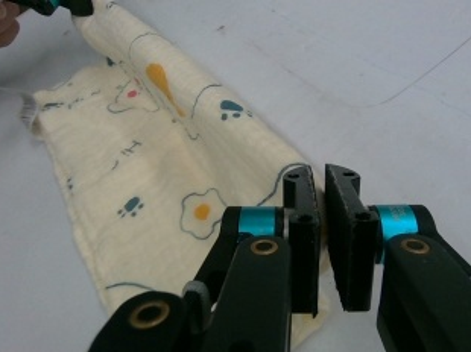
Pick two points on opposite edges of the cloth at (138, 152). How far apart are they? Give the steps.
Physical size ≈ 12.4 cm
Opposite edges: (73, 223), (210, 77)
Size in the image = √((210 − 73)² + (223 − 77)²) = 200 px
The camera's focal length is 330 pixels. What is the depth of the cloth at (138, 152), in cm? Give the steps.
Depth = focal length × physical size / size in the image = 330 × 12.4 / 200 = 20.5 cm
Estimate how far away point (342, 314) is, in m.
0.134
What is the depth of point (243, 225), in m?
0.086
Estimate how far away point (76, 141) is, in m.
0.241
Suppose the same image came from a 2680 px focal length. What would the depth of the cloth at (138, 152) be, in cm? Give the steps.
Depth = focal length × physical size / size in the image = 2680 × 12.4 / 200 = 166.2 cm
